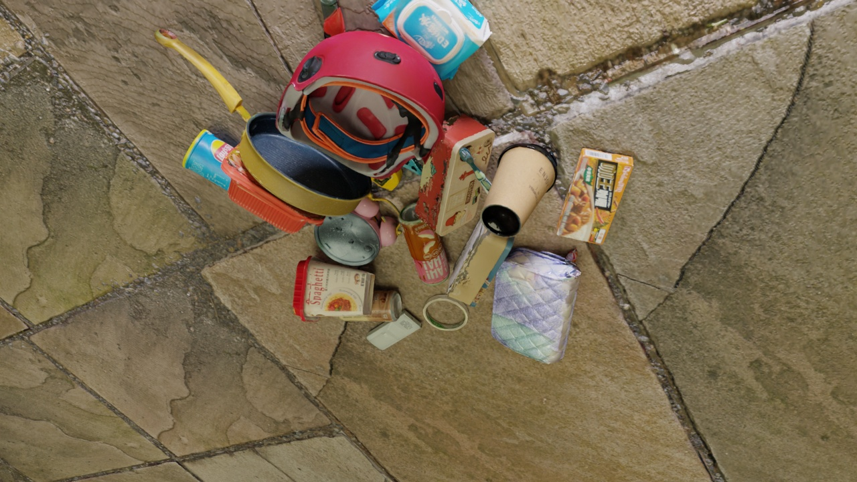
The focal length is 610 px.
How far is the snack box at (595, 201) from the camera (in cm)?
93.3
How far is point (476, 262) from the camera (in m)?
0.978
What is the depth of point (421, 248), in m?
1.006
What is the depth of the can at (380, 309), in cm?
116.6
